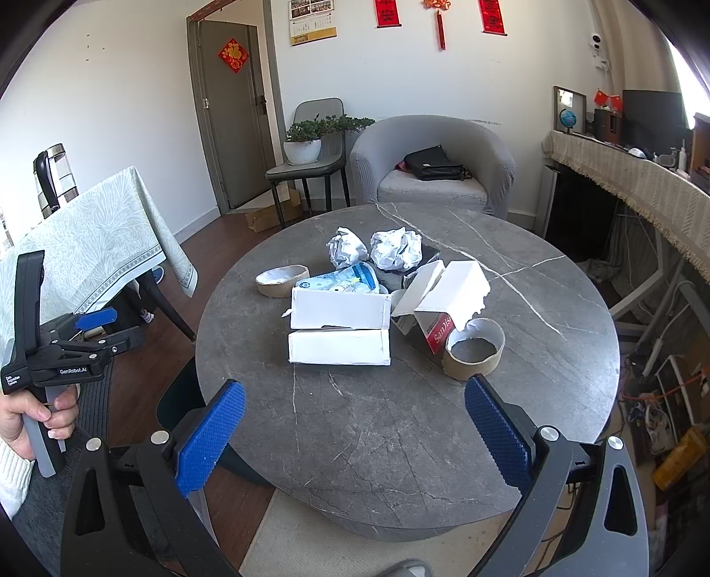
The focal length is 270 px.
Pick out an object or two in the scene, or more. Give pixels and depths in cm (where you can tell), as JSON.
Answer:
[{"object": "round grey table", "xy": [399, 421], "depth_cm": 16.8}, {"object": "plastic wrapper pack", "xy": [350, 279], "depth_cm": 25.5}, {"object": "torn box", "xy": [448, 289], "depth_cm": 20.0}, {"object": "long draped counter", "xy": [629, 187]}]

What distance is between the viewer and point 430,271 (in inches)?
9.29

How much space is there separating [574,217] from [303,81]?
1866 millimetres

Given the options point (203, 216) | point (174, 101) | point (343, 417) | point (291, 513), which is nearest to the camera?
point (343, 417)

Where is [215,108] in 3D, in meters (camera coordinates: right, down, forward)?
(-1.240, -1.701, 1.756)

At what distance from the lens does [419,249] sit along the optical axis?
0.262 m

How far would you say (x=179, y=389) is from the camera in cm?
49.6

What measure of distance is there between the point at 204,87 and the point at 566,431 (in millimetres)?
2786

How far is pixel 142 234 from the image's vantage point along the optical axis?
538 mm

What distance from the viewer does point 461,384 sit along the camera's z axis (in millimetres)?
184

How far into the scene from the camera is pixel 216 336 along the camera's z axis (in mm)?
247

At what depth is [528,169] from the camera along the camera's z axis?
1.285 meters

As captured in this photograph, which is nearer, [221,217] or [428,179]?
[428,179]

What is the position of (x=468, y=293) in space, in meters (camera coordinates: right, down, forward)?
(0.088, -0.005, 0.198)

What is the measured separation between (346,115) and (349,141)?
0.633ft

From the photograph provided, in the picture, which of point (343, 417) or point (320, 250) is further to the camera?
point (320, 250)

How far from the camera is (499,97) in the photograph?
1.082m

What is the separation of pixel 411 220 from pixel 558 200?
4.277ft
